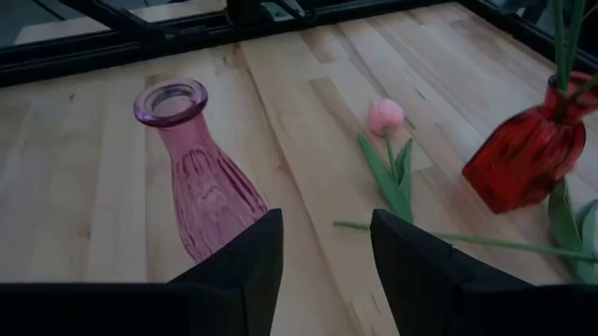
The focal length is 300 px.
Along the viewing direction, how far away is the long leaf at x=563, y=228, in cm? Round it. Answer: ~24 centimeters
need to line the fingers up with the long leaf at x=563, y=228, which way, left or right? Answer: right
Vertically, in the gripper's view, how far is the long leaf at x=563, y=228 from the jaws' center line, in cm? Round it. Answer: down by 7 centimeters
